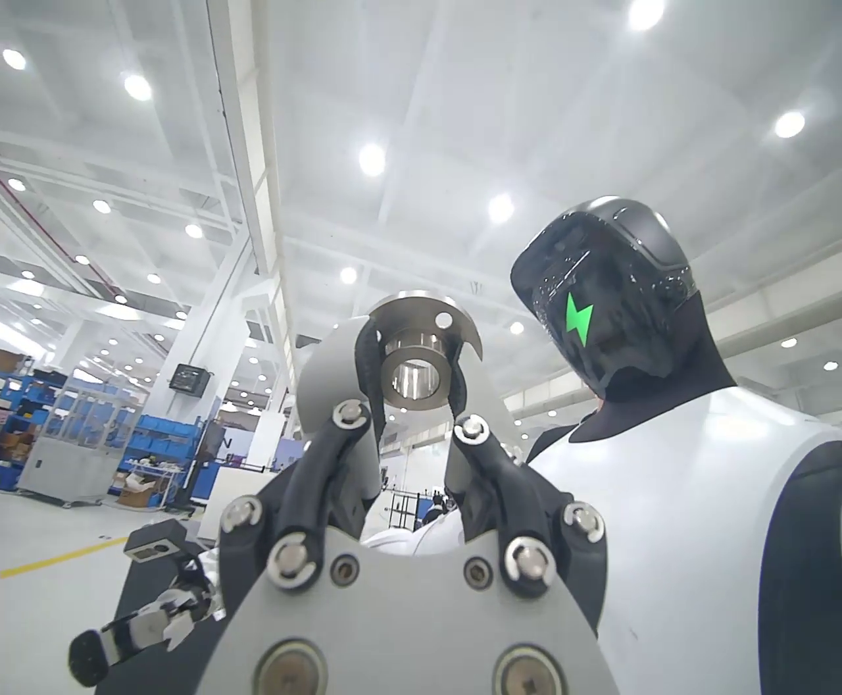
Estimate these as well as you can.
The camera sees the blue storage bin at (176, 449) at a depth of five hundred ninety-nine centimetres.
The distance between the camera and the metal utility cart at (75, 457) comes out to four hundred twenty-eight centimetres.
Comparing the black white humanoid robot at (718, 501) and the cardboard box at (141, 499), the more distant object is the cardboard box.
